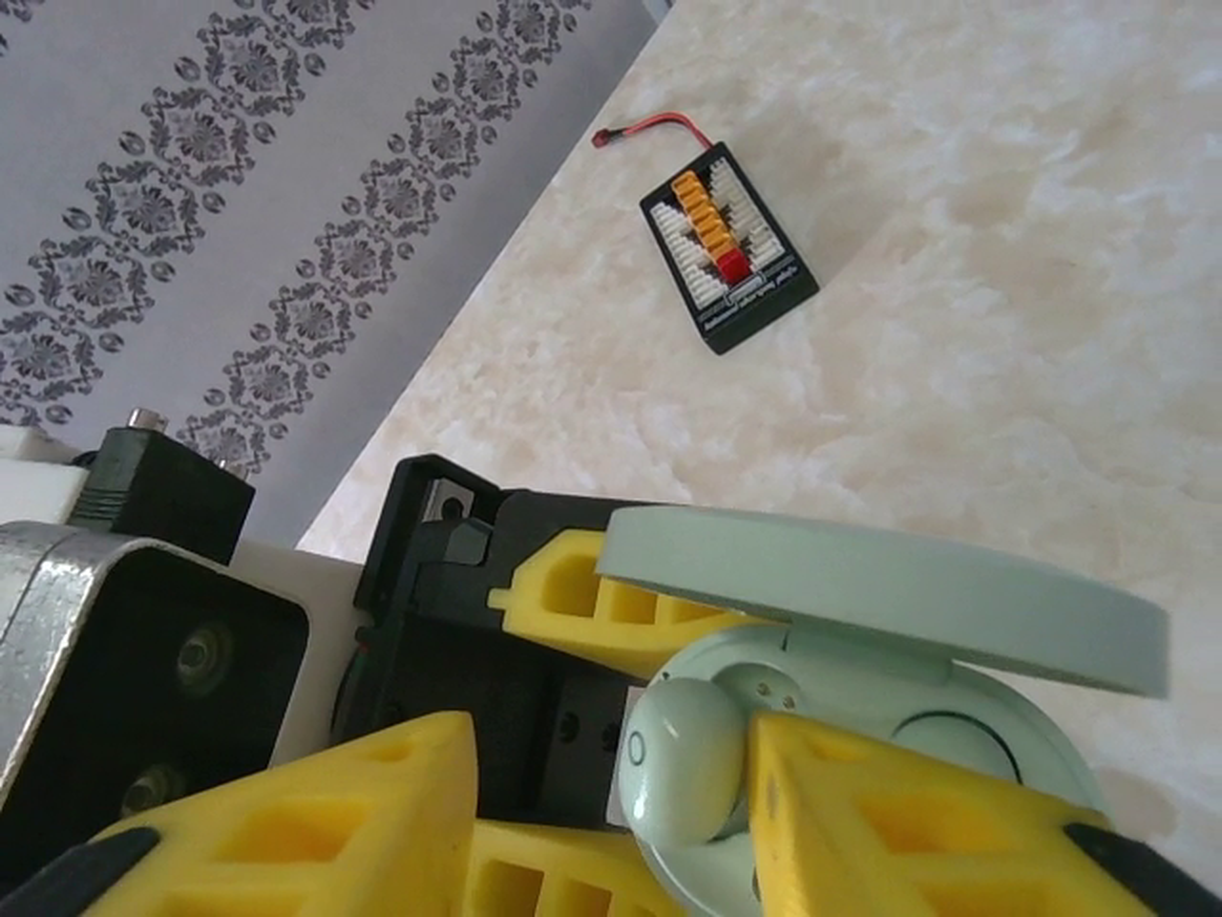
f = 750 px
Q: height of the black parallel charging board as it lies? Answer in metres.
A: 0.026 m
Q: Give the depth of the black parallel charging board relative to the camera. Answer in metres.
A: 0.423 m
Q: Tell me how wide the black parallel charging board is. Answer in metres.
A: 0.065 m
